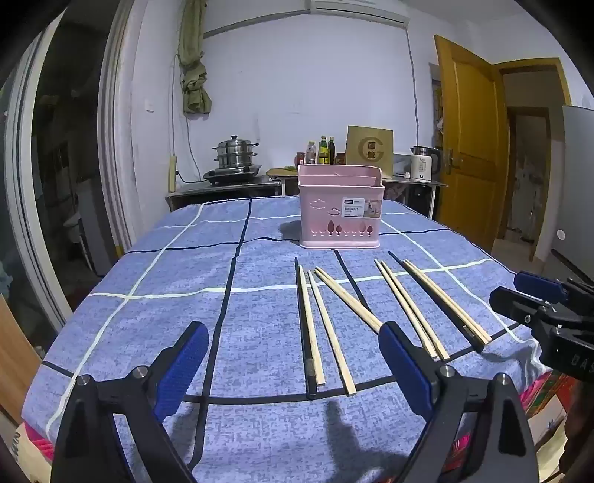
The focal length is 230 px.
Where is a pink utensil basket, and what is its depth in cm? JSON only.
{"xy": [339, 197], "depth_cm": 35.7}
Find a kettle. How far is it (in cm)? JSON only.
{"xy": [421, 161], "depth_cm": 118.6}
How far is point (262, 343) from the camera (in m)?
0.206
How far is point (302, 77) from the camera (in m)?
1.327
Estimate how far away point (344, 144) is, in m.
1.561
